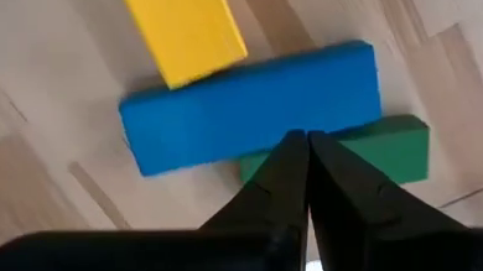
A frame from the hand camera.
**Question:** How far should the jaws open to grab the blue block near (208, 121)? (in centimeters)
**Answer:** 3.1 cm

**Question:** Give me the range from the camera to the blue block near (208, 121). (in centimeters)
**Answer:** 14.5 cm

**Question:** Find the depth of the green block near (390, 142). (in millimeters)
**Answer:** 163 mm

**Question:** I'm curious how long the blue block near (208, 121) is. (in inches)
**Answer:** 3.7 in

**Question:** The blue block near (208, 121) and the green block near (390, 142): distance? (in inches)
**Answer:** 2.9 in

